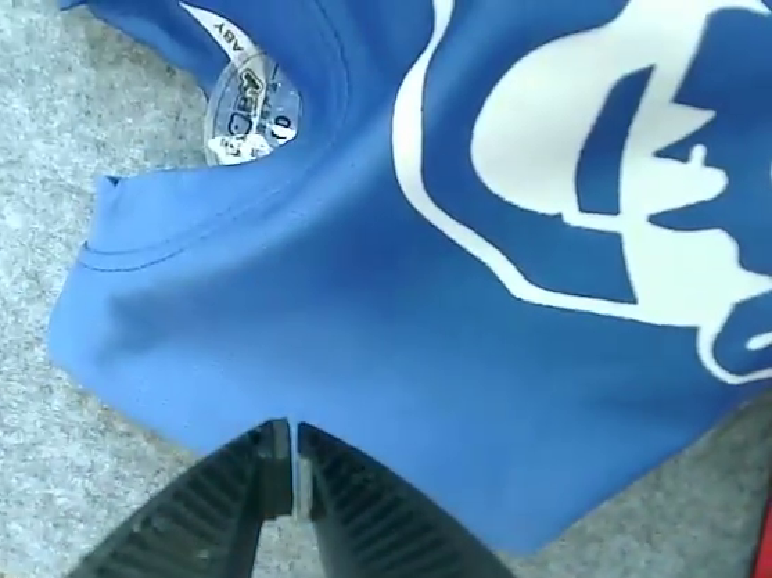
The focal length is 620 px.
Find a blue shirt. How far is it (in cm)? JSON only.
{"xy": [492, 273], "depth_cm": 14.2}
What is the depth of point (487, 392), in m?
0.158
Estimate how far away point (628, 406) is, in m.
0.151
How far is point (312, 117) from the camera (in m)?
0.151
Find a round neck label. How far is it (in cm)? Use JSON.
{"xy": [252, 114], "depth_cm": 16.0}
